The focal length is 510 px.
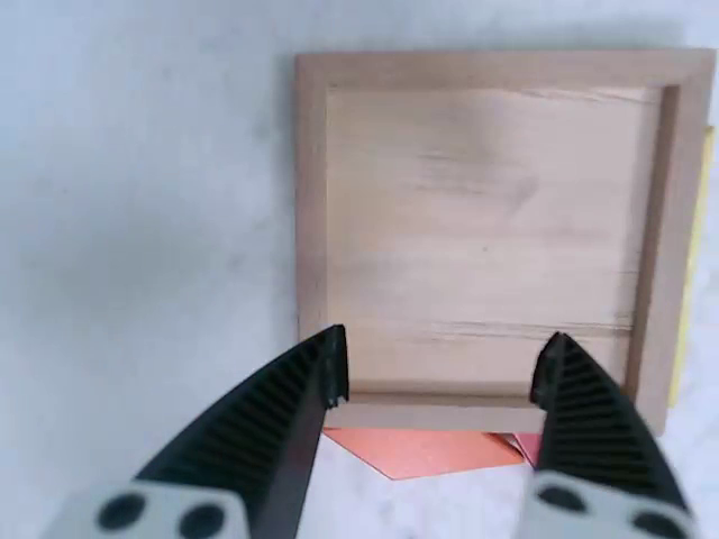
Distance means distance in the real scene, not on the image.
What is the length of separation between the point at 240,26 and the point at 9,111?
77mm

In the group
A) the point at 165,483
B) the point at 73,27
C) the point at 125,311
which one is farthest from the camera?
the point at 125,311

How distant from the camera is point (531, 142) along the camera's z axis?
160mm

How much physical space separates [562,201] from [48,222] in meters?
0.166

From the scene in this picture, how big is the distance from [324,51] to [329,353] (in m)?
0.091

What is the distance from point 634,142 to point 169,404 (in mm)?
180

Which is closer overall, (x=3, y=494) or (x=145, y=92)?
(x=145, y=92)

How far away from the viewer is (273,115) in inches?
6.17

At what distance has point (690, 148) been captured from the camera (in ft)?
0.528

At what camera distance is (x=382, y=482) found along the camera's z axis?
19.2cm

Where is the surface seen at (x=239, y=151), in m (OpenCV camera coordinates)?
(-0.041, -0.037, 0.160)

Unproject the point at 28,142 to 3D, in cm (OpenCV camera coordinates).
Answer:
(-10.6, -4.0, 15.8)

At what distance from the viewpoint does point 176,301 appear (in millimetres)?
172

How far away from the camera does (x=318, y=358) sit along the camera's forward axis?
11.6cm

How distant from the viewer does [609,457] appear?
0.084 metres

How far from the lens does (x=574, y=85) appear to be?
156 mm

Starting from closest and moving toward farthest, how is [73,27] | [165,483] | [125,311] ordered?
1. [165,483]
2. [73,27]
3. [125,311]

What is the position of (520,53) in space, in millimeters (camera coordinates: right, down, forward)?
(45, -65, 153)

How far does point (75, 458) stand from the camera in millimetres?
187

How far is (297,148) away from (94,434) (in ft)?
0.415

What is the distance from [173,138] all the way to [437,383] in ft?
0.396

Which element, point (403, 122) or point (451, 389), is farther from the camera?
point (451, 389)
